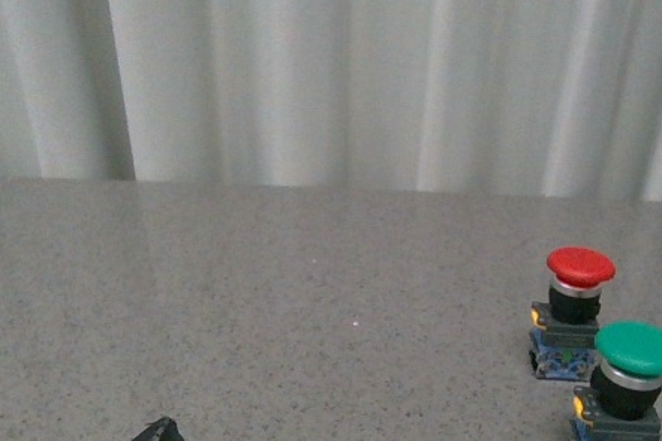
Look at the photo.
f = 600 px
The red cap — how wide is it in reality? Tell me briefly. roughly 3.7 cm
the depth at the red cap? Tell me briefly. It's about 34.0 cm away.
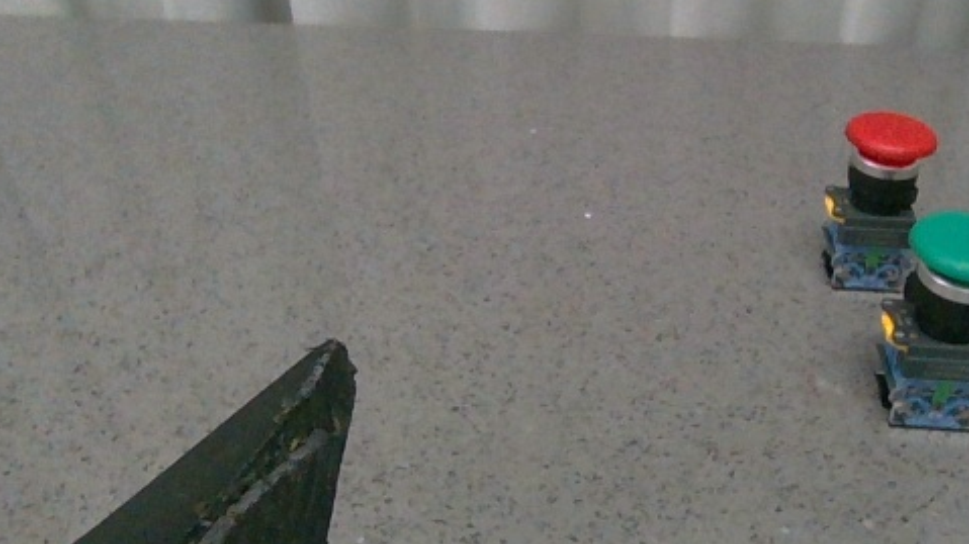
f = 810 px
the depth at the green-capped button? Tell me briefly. It's about 26.5 cm away.
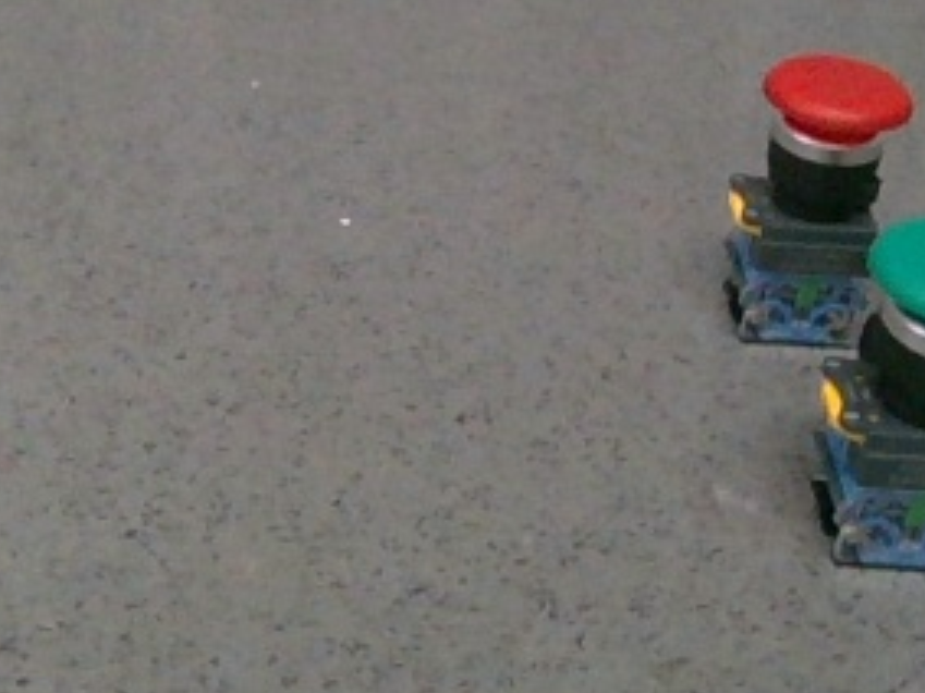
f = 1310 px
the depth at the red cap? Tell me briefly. It's about 33.8 cm away.
